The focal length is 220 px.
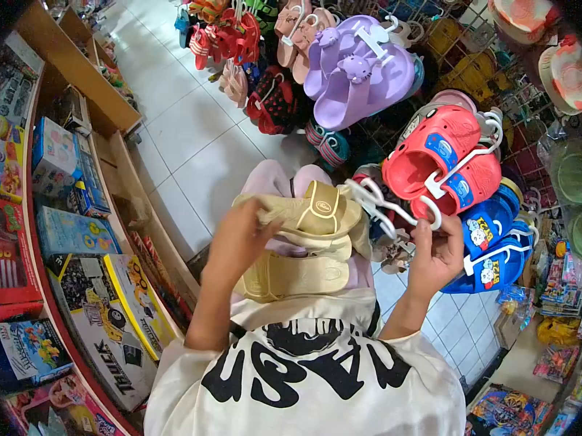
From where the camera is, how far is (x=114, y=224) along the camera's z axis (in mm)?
456

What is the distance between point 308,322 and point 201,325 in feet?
0.523

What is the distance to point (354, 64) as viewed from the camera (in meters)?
0.278

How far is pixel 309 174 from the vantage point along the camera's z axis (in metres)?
0.493

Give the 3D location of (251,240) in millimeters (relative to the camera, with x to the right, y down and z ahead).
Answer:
(-51, 30, 286)

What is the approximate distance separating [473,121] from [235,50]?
0.604 m

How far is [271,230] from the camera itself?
319mm

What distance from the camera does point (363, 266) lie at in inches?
17.59

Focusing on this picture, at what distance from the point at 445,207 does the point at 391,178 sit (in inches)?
4.16

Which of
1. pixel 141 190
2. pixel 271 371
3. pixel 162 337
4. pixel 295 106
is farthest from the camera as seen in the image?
pixel 141 190

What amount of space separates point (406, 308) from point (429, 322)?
101.9cm

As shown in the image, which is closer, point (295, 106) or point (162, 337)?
point (162, 337)

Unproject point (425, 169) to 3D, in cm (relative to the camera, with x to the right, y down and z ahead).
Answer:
(22.1, -8.1, 31.4)

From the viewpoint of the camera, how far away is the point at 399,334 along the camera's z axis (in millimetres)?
275

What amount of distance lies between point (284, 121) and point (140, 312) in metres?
0.743

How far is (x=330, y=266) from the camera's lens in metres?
0.410

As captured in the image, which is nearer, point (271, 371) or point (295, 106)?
point (271, 371)

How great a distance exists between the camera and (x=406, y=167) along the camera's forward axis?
1.060ft

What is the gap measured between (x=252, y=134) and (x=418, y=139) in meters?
0.914

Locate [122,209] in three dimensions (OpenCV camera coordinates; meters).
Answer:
(-0.642, -0.039, 0.678)

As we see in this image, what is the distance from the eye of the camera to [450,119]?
0.228 metres

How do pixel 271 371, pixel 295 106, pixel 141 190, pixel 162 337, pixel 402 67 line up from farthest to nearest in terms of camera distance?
pixel 141 190 > pixel 295 106 > pixel 162 337 > pixel 402 67 > pixel 271 371

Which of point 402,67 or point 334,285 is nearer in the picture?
point 402,67
